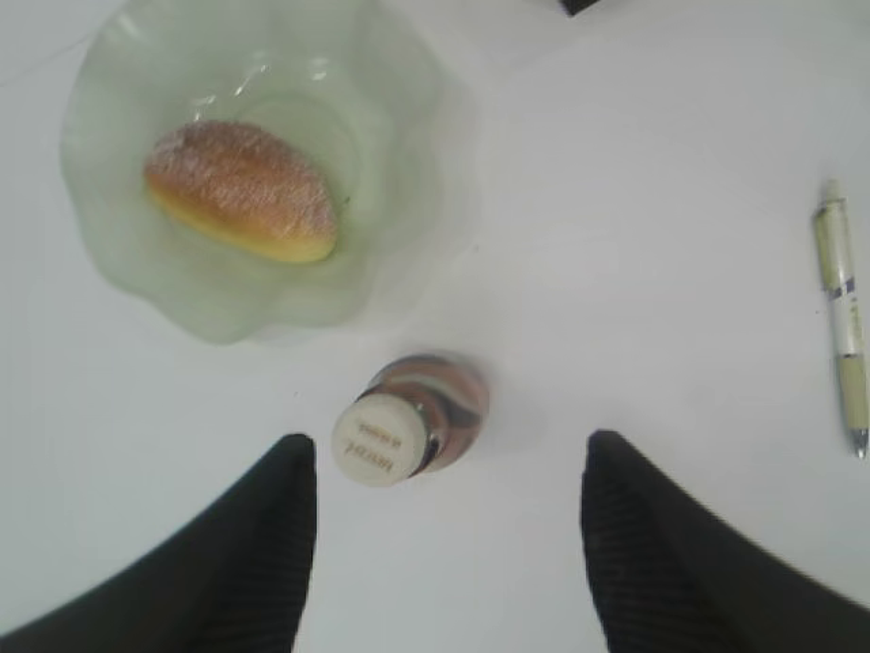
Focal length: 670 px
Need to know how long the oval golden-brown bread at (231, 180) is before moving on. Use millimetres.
Approx. 107 millimeters
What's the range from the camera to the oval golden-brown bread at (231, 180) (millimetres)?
Approx. 349 millimeters
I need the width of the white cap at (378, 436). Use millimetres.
Approx. 32 millimeters
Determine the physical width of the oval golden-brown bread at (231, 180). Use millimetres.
Approx. 63 millimeters
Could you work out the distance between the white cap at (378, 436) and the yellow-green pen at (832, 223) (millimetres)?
Approx. 279 millimeters
